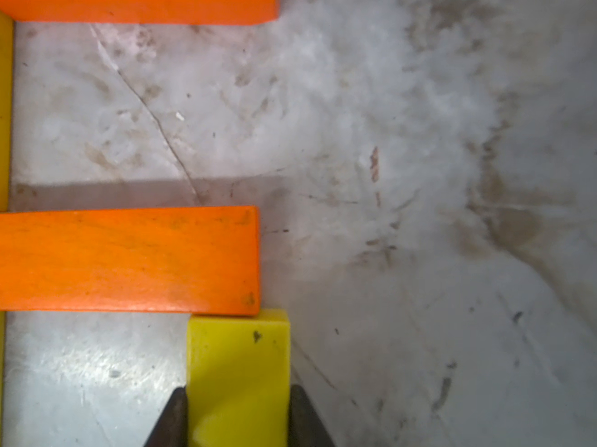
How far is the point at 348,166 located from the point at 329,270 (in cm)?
3.0

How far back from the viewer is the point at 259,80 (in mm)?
94

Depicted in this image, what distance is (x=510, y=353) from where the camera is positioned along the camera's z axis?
0.103 metres

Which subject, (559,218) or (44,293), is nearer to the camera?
(44,293)

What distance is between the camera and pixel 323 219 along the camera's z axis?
9.7cm

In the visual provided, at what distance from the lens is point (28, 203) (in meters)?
0.090

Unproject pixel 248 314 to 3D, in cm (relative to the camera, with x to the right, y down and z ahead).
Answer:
(-1.4, 2.3, 8.2)

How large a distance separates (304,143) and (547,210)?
0.070m

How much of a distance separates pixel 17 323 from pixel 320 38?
0.136 metres

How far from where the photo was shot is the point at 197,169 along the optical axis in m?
0.094

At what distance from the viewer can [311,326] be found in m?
0.098

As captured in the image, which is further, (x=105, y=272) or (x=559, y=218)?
(x=559, y=218)

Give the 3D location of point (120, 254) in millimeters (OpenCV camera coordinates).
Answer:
(-51, 8, 79)

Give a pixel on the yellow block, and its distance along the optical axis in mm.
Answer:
(238,355), 81 mm

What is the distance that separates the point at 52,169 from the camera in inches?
3.56

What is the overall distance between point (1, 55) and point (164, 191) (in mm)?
67

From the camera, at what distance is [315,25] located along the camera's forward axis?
0.311 feet
